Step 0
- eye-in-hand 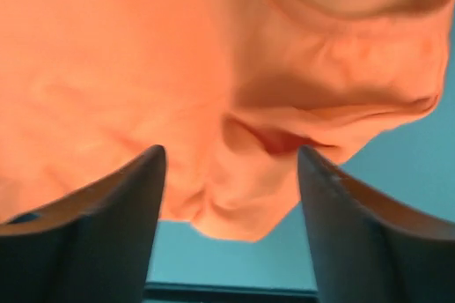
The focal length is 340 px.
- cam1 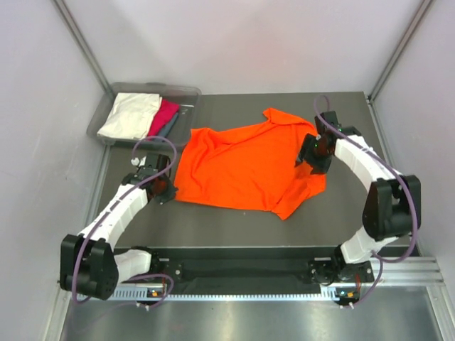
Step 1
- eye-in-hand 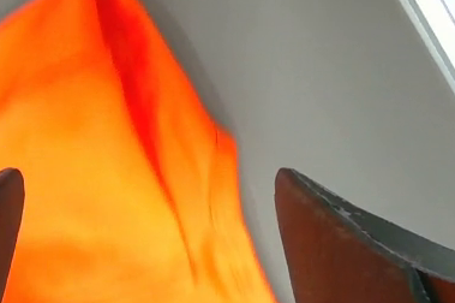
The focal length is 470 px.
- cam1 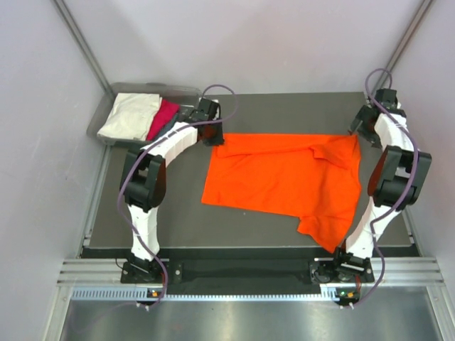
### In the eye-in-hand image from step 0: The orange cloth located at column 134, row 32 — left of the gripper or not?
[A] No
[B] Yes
B

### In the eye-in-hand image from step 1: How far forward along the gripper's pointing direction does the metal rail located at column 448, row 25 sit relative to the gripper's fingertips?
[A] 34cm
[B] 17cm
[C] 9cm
C

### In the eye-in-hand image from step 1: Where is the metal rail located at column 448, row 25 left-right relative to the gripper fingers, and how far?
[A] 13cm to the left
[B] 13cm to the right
B

